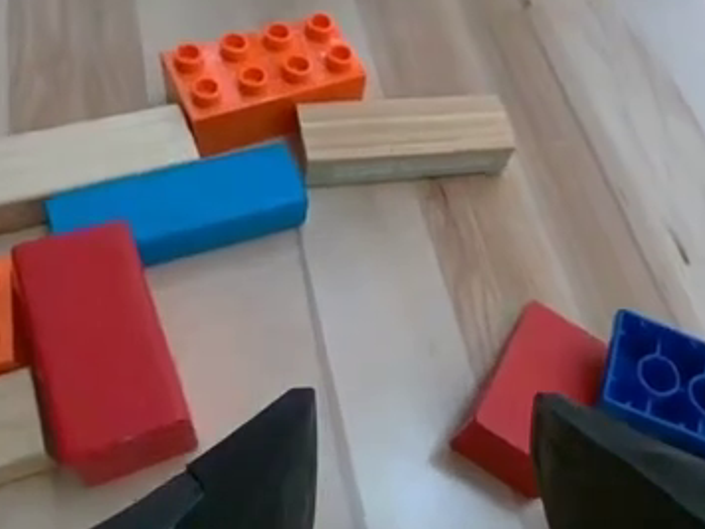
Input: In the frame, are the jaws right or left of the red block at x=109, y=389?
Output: Right.
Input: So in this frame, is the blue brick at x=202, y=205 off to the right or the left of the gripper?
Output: Left.
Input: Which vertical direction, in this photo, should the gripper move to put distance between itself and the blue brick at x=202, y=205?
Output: Down.
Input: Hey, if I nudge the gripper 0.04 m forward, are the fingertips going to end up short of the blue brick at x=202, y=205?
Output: Yes.
